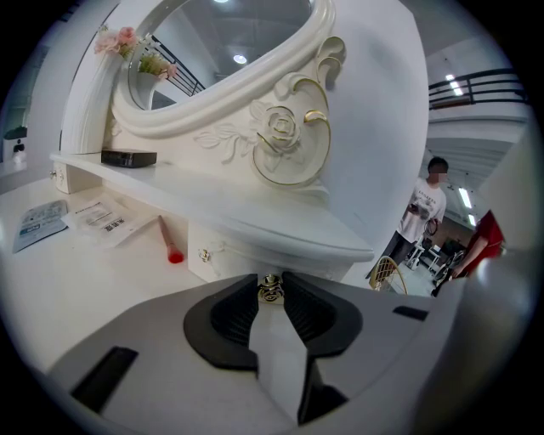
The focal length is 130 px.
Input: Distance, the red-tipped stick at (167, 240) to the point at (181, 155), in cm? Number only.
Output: 14.4
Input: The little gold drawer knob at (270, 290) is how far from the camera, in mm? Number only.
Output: 103
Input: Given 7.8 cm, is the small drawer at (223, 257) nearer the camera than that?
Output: No.
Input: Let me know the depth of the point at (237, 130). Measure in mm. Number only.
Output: 172
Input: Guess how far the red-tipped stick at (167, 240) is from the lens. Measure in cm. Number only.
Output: 14.4
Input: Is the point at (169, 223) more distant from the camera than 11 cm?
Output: Yes.
